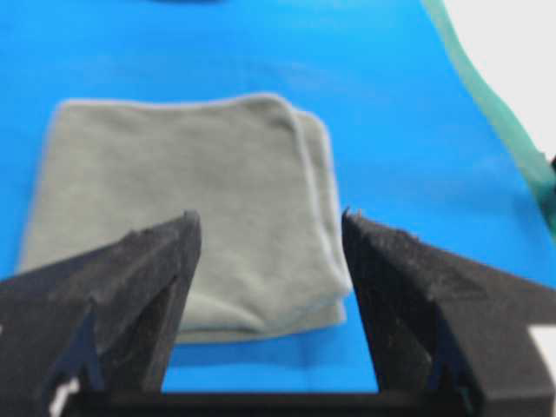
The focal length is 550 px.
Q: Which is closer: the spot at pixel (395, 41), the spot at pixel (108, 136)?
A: the spot at pixel (108, 136)
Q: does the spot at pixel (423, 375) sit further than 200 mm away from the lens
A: no
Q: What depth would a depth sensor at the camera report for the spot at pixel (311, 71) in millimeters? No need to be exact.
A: approximately 605 mm
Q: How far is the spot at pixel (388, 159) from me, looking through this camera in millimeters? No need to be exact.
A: approximately 529 mm
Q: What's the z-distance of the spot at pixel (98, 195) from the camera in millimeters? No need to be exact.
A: approximately 451 mm
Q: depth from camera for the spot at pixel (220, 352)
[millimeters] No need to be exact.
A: approximately 395 mm
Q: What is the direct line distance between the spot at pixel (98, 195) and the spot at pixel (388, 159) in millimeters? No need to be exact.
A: approximately 268 mm
